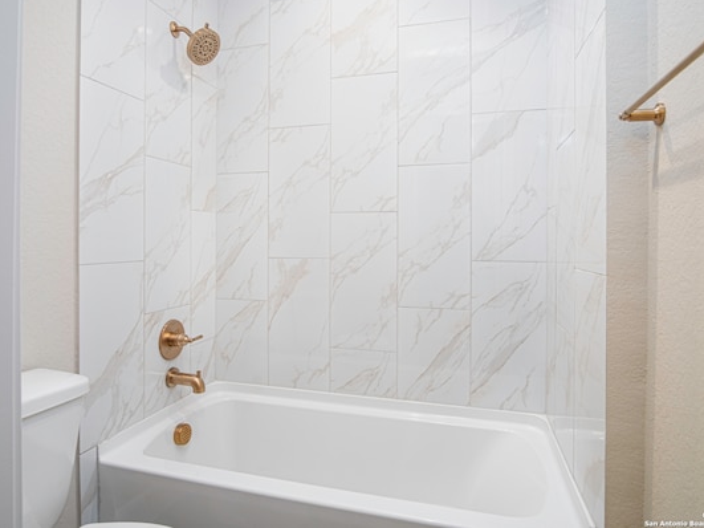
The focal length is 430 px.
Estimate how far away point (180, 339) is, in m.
1.688
